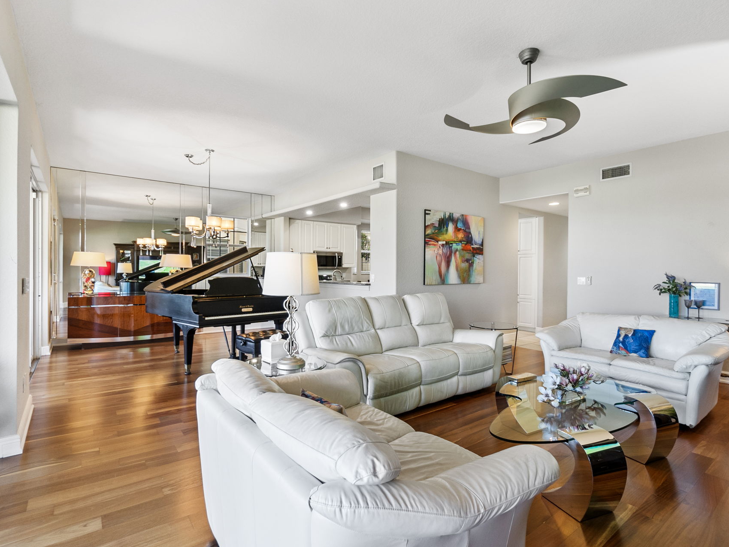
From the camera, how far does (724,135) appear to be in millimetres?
4222

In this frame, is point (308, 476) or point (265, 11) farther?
point (265, 11)

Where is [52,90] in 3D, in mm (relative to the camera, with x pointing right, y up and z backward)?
(-2596, 1518, -3393)

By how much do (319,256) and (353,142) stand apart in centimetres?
373

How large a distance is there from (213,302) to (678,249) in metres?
5.29

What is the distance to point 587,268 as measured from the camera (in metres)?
5.37

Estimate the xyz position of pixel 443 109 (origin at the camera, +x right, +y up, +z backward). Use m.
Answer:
(0.74, 1.53, -3.71)

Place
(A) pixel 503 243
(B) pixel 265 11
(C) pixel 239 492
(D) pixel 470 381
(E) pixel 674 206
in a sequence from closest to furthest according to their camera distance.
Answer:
1. (C) pixel 239 492
2. (B) pixel 265 11
3. (D) pixel 470 381
4. (E) pixel 674 206
5. (A) pixel 503 243

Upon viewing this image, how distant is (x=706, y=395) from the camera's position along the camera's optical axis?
2.99 m

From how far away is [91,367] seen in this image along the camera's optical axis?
15.8ft

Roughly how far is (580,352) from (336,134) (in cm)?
336

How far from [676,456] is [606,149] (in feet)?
12.0

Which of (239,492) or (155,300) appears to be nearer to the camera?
(239,492)

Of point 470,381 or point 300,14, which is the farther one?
point 470,381

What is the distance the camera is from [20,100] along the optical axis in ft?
8.72

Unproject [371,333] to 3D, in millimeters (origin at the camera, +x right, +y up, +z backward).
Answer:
(68, -571, -3772)

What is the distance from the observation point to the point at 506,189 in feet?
20.8

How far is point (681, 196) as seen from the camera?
4.52 metres

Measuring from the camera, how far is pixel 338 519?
0.90 meters

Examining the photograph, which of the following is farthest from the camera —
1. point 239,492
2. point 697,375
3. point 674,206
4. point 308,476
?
point 674,206

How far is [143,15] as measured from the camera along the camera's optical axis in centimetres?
240

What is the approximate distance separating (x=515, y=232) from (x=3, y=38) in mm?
6361

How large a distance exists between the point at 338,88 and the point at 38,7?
1.91 metres
